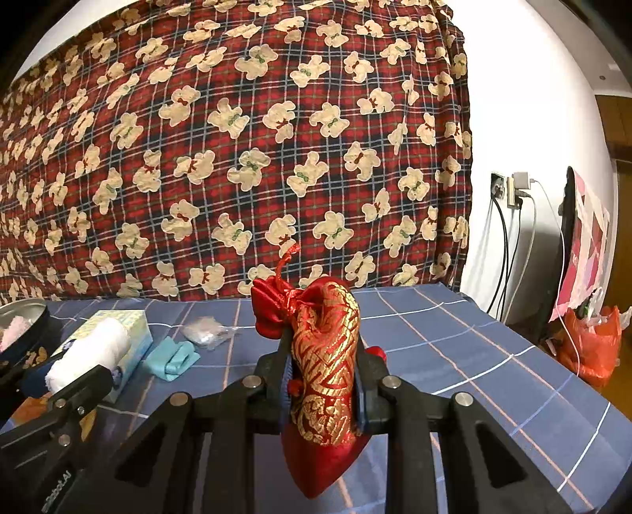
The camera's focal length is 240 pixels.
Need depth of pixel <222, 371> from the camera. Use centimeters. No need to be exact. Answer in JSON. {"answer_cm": 25}
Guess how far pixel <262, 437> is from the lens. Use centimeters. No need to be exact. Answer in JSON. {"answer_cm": 17}
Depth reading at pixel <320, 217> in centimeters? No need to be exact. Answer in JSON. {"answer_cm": 44}
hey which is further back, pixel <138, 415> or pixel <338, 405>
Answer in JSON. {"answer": "pixel <138, 415>"}
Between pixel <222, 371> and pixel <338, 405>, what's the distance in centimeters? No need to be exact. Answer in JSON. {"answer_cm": 22}
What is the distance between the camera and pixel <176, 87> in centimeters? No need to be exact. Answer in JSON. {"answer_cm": 27}
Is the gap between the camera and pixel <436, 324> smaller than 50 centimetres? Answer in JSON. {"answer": true}
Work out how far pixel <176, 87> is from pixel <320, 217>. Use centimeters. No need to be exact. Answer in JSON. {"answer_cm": 37}
